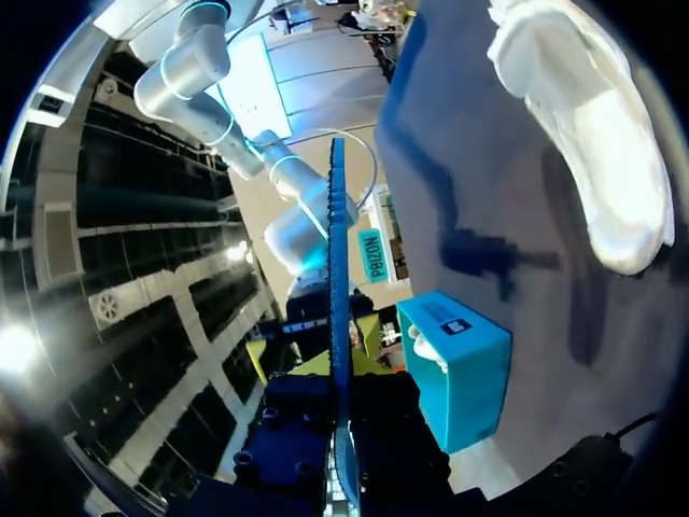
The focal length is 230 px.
nearer to lens (the surface at <153, 278> / the insole located at <337, 291>)	the insole located at <337, 291>
farther from viewpoint the surface at <326, 113> vs the surface at <436, 172>	the surface at <326, 113>
extra depth of the surface at <160, 336> over the surface at <318, 151>	1.24 m
